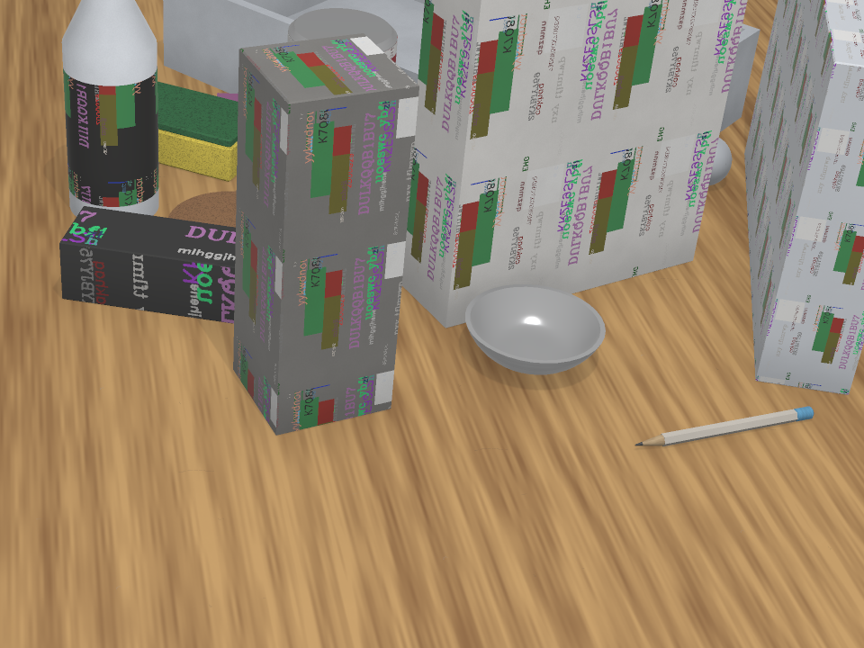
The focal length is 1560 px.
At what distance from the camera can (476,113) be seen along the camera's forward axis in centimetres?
88.0

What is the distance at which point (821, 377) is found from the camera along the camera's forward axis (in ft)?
3.056

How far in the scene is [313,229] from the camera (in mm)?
792

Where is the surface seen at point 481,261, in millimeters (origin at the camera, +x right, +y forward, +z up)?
(30, 944, 38)

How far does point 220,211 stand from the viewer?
1.044 m

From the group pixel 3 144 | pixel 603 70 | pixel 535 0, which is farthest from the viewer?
pixel 3 144

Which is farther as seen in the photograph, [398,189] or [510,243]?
[510,243]

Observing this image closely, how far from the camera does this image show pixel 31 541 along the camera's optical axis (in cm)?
77.1

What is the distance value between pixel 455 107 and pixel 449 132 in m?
0.018

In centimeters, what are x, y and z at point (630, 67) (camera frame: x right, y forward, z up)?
(11.8, 92.5, 15.2)

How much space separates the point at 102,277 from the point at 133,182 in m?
0.099

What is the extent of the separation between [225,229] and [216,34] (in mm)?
283

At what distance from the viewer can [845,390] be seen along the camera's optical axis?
93.4 centimetres

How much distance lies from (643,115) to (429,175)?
0.137 m

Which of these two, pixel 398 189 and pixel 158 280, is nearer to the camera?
pixel 398 189

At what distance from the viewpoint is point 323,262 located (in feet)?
2.644

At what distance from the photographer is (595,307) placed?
993 millimetres
